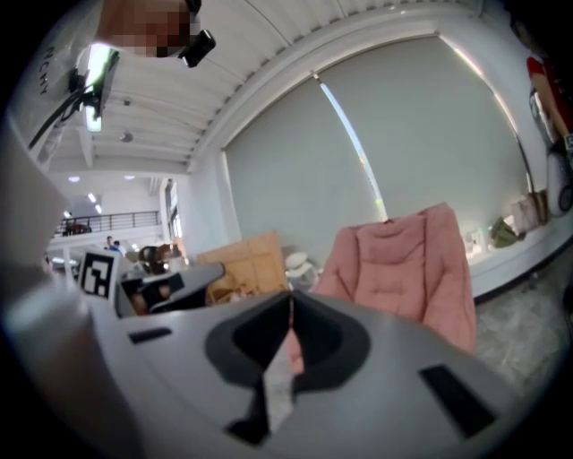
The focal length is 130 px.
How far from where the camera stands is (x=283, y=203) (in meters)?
1.411

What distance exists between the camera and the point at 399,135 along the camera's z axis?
0.756 meters

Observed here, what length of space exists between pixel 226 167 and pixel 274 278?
5.871ft

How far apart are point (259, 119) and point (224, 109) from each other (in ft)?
1.860

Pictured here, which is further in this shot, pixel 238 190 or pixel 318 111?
pixel 238 190

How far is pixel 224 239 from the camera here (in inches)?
69.84

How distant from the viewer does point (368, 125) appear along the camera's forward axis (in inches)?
34.30

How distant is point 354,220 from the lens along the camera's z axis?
105.4 centimetres

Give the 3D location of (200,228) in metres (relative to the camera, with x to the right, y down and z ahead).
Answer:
(-1.598, 0.033, 2.175)

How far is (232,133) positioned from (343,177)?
5.767 feet

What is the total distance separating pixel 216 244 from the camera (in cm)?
191.3

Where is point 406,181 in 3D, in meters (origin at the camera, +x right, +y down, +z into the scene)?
(0.871, -0.335, 0.797)

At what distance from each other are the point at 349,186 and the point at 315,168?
36.1 cm

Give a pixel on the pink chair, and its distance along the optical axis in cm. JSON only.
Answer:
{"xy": [403, 261], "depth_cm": 51.4}

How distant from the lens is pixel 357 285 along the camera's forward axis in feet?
2.070

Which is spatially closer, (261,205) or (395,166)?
(395,166)

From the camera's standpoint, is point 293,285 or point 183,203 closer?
point 293,285

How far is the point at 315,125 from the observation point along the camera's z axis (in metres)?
1.117
